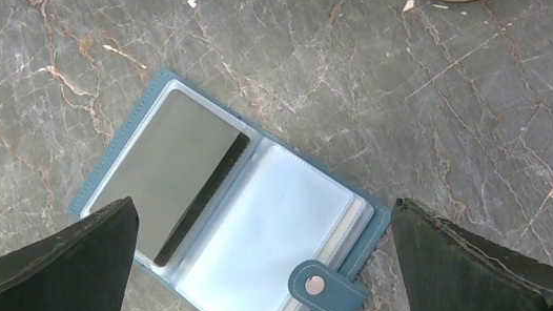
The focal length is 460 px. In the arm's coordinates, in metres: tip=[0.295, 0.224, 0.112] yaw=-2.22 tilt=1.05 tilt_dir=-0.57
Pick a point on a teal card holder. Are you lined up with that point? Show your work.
Teal card holder: at (245, 229)
Where the gripper would land if lowered straight down: (287, 216)
Offset right in the picture ≈ -0.023 m
Offset up in the picture ≈ -0.006 m
Picture right, in the arm's axes = (cos(yaw), sin(yaw)) = (cos(-2.22), sin(-2.22)) = (-0.605, -0.797)
Picture up, in the arm's axes = (-sin(yaw), cos(yaw)) = (0.797, -0.605)
Move = offset right × picture right + offset up × picture up = -0.023 × (-0.605, -0.797) + (-0.006) × (0.797, -0.605) = (0.009, 0.022) m
New position = tip + move = (0.295, 0.224) + (0.009, 0.022) = (0.304, 0.246) m
Distance to move = √(0.009² + 0.022²) = 0.024 m
Lined up (within 0.02 m)? 0.024 ≥ 0.02, so no
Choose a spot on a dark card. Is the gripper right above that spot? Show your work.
Dark card: at (177, 171)
Where the gripper would land if lowered straight down: (287, 216)
Offset right in the picture ≈ -0.062 m
Offset up in the picture ≈ 0.025 m
Picture right, in the arm's axes = (cos(yaw), sin(yaw)) = (cos(-2.22), sin(-2.22)) = (-0.605, -0.797)
Picture up, in the arm's axes = (-sin(yaw), cos(yaw)) = (0.797, -0.605)
Move = offset right × picture right + offset up × picture up = -0.062 × (-0.605, -0.797) + 0.025 × (0.797, -0.605) = (0.057, 0.034) m
New position = tip + move = (0.295, 0.224) + (0.057, 0.034) = (0.352, 0.258) m
Distance to move = √(0.057² + 0.034²) = 0.066 m
Lined up (within 0.02 m)? 0.066 ≥ 0.02, so no
